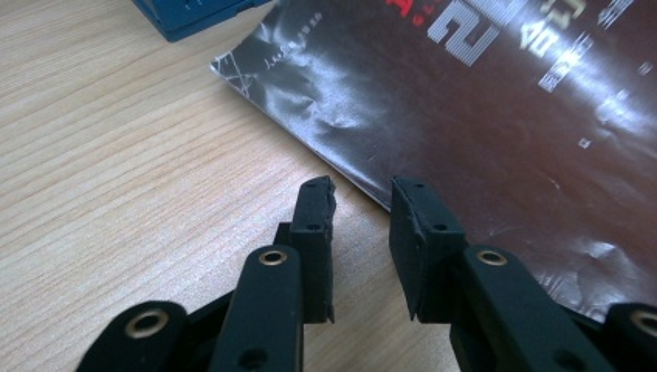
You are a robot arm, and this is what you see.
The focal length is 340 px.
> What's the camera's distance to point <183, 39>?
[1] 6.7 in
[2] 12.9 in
[1] 6.7 in
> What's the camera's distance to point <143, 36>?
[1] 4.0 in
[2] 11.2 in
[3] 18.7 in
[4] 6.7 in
[4] 6.7 in
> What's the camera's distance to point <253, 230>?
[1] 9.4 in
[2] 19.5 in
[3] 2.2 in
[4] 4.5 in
[4] 4.5 in
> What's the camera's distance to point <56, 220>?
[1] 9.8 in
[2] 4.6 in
[2] 4.6 in
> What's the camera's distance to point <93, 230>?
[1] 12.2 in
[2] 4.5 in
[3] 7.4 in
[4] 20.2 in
[2] 4.5 in
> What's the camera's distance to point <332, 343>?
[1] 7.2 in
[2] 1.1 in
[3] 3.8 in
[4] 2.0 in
[3] 3.8 in
